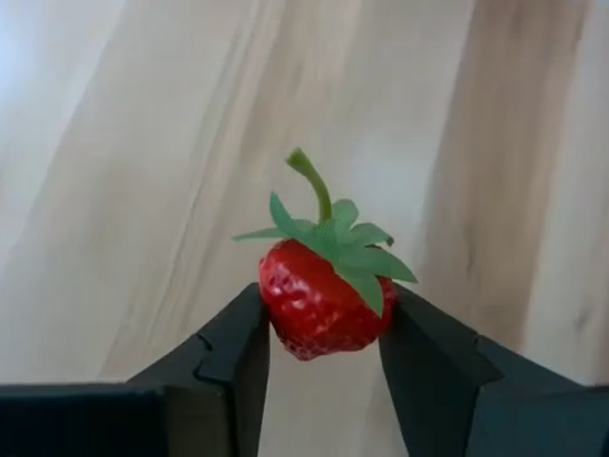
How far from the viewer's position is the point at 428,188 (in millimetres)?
148

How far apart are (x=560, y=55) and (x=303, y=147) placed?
0.10 metres

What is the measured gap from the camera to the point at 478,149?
151 mm

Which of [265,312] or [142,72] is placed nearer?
[265,312]

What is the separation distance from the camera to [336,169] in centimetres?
14.9

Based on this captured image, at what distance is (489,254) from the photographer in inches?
5.64

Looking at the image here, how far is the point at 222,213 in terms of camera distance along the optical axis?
145 mm

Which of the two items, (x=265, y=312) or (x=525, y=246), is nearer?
(x=265, y=312)

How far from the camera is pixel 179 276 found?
14.0 cm

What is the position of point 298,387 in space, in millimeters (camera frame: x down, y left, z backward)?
(52, 2, -133)

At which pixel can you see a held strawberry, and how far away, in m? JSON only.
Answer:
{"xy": [326, 286], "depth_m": 0.086}

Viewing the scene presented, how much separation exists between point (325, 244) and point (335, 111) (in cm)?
7.7

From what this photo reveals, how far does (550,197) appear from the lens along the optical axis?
14.8cm

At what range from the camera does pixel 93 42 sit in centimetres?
15.8

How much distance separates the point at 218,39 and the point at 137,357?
0.396ft

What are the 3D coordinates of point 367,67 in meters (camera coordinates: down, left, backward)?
(-0.061, -0.024, -0.157)

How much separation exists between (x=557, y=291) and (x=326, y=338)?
0.10 m
